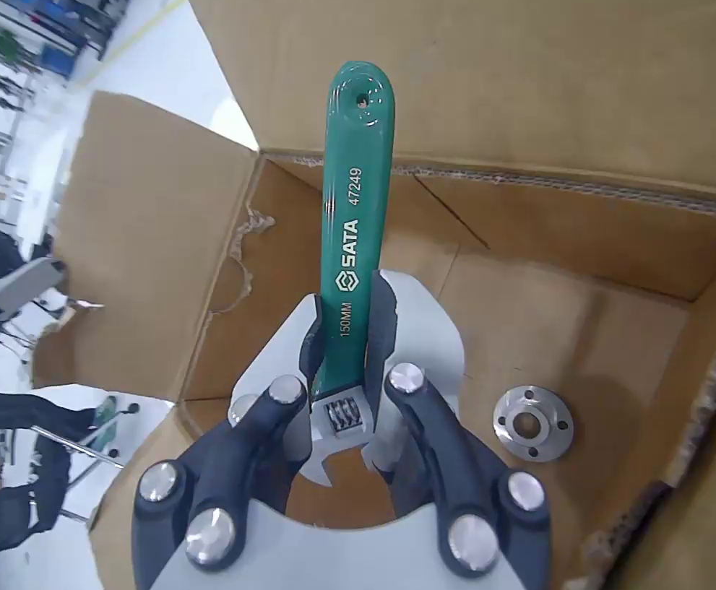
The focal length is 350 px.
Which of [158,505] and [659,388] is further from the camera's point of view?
[659,388]

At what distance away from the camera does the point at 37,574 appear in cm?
255.0

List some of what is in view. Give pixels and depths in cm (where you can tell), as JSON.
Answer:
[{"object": "green wrench", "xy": [353, 221], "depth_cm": 11.7}, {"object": "metal flange", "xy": [533, 423], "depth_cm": 26.0}, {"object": "open box", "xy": [552, 42]}]

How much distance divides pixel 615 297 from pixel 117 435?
2672 millimetres

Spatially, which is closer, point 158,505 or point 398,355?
point 158,505

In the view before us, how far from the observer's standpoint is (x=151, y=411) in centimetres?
192.0

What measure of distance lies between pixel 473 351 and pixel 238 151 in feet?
0.880

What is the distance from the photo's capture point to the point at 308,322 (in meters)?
0.113

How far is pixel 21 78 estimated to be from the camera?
161.95 inches

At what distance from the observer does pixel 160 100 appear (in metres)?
2.592

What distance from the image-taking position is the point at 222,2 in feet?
0.630

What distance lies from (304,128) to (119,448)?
255.9 centimetres

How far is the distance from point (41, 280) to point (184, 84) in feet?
9.059

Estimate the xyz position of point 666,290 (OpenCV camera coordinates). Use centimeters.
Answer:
(19.8, -0.3, 21.6)

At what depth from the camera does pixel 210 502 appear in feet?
0.199

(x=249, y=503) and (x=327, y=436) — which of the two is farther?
(x=327, y=436)

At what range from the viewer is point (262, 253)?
33.3 centimetres

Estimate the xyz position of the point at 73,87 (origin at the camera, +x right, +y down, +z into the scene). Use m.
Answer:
(-3.739, -2.735, 4.253)
